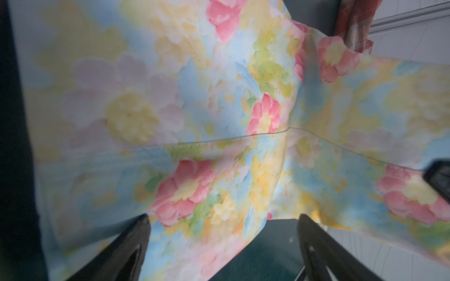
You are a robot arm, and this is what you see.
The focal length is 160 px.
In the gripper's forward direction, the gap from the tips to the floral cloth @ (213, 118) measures 4.0 centimeters.
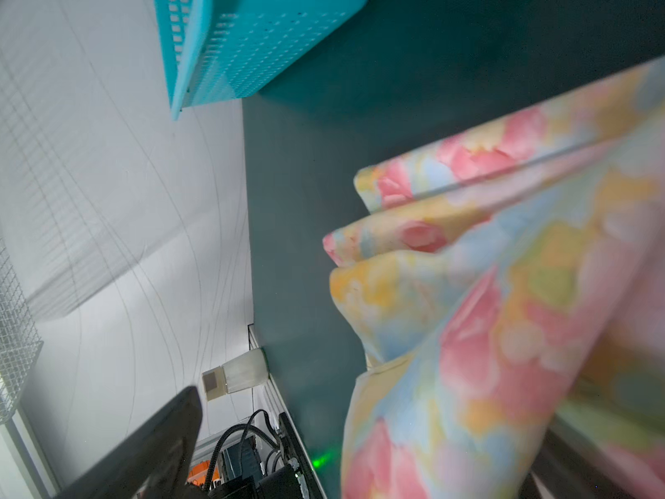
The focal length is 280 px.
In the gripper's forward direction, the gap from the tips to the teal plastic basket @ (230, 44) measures 15.3 centimeters.
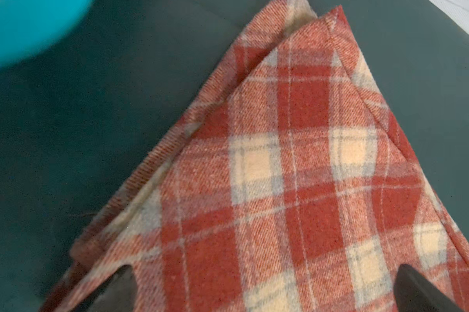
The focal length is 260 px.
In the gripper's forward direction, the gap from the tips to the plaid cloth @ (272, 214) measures 8.4 centimeters.
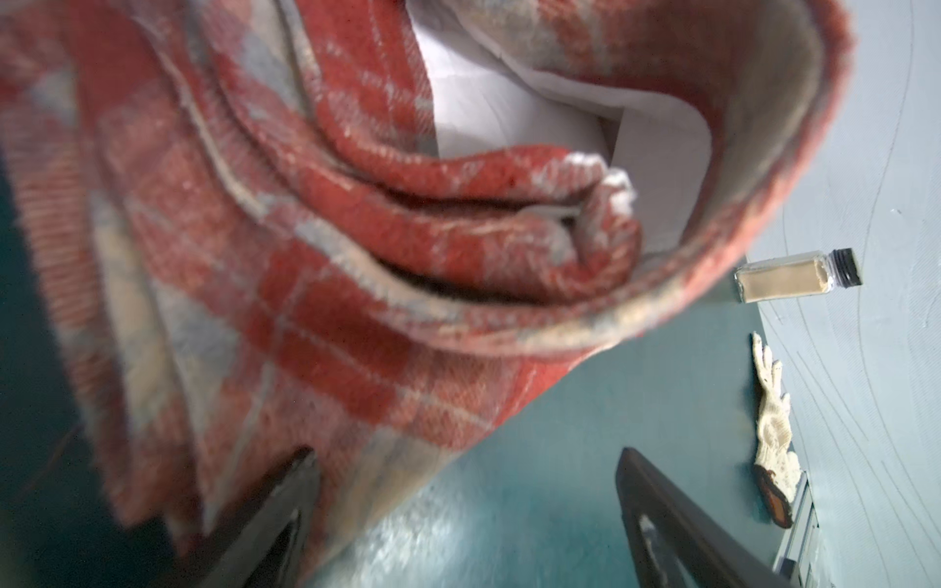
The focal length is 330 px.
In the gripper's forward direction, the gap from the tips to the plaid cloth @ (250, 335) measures 0.8 centimeters.
